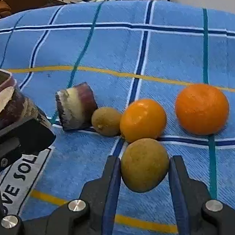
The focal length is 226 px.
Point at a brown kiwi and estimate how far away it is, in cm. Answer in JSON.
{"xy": [145, 164], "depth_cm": 10.9}
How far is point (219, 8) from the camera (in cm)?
126.5
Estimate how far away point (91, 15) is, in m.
0.309
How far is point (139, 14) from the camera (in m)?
0.295
